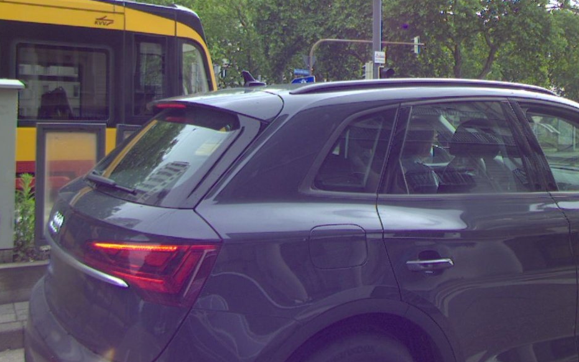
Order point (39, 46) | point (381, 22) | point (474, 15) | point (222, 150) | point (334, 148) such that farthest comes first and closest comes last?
point (381, 22) > point (474, 15) > point (39, 46) > point (334, 148) > point (222, 150)

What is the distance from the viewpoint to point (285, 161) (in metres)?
2.21

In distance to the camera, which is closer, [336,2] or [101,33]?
[101,33]

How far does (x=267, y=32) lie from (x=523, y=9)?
18.1m

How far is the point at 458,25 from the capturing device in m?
39.1

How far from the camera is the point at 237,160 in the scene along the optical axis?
2158 millimetres

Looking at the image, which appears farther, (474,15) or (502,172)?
(474,15)

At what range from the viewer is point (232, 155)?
7.04 ft

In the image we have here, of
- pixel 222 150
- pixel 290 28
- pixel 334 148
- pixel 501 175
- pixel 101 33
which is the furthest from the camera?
pixel 290 28

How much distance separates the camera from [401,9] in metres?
36.8

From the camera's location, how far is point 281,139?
87.8 inches

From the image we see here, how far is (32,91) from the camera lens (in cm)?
978

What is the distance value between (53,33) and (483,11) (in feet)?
102

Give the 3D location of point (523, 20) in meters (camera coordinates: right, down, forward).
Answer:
(14.00, -9.14, 35.21)

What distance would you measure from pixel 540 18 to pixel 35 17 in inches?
1321

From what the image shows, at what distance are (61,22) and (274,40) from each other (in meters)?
34.8

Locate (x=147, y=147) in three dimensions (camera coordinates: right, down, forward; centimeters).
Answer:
(-73, -17, 320)

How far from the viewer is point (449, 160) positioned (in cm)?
309

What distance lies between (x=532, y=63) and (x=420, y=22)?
14.9 m

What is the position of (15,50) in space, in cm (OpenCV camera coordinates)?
(-423, -195, 959)

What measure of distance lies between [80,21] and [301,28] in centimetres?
3448

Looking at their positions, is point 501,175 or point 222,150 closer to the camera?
point 222,150

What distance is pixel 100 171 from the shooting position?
97.4 inches
